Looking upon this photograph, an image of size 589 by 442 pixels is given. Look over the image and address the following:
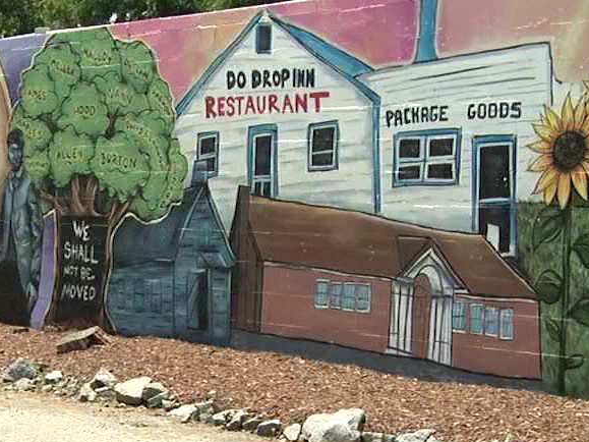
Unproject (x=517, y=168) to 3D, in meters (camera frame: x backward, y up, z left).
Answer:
(-7.58, 0.34, -1.41)

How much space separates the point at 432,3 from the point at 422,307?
2056 mm

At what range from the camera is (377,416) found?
7.01 m

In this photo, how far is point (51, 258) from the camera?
1044 cm

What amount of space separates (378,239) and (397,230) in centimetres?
17

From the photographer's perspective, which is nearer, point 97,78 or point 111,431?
point 111,431

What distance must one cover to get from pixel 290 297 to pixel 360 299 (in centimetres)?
65

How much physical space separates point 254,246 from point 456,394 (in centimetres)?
220

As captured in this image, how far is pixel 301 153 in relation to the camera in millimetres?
8650

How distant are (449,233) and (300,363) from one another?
1.49m

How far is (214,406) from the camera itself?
25.1 ft

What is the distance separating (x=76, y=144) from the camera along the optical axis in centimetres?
1020

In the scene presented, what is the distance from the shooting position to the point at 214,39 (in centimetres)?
923

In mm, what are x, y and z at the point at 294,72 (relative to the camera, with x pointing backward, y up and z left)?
(-8722, 1115, 3)

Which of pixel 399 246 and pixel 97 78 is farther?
pixel 97 78

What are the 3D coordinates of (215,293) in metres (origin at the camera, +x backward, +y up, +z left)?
(-9.21, -0.58, 0.63)

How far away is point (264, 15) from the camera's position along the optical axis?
8.92m

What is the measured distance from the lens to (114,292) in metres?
9.92

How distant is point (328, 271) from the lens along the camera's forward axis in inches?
334

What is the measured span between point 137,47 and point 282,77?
1660 millimetres

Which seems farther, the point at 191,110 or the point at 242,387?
the point at 191,110
